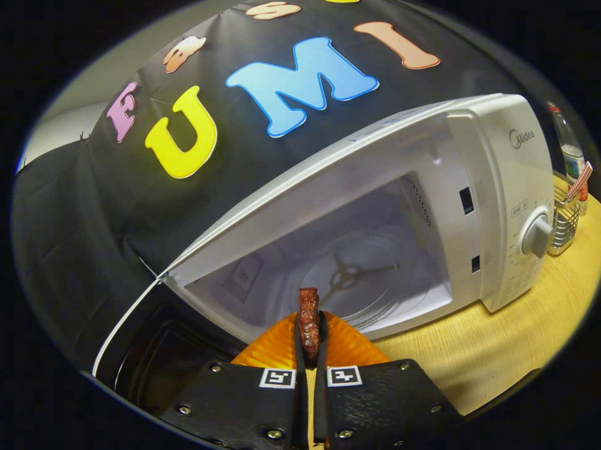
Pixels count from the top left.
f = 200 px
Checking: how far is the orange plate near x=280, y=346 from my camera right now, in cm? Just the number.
8.8
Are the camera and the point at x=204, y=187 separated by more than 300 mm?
Yes
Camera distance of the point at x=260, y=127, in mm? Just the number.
498
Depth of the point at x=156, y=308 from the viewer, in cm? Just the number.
16.1
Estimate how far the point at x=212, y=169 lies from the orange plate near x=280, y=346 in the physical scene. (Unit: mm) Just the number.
609
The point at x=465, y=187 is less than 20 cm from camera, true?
Yes
